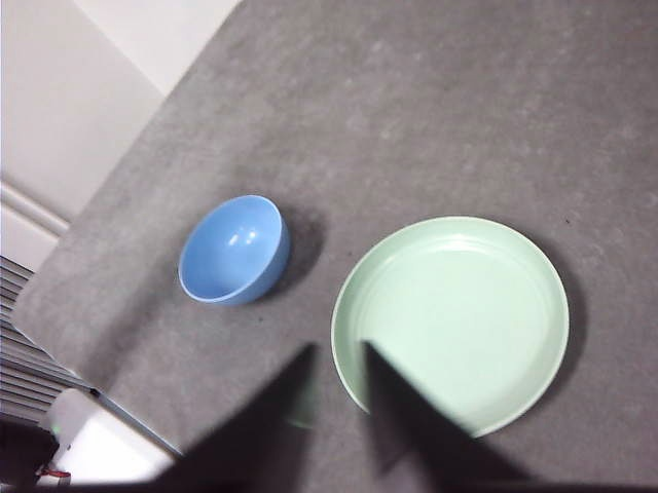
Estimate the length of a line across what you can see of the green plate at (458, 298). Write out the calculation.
Real size ≈ 19.6 cm
Edge pixels: (339, 294), (565, 347)
Size in pixels = √((565 - 339)² + (347 - 294)²) = 232 px
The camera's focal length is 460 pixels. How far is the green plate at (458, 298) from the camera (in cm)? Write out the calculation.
Distance from the camera = focal length · real size / size in pixels = 460 · 19.6 / 232 = 38.9 cm
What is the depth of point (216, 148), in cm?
73.2
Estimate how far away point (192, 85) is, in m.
0.88
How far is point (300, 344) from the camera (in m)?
0.47
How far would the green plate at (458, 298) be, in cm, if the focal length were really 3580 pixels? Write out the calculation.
Distance from the camera = focal length · real size / size in pixels = 3580 · 19.6 / 232 = 302.4 cm
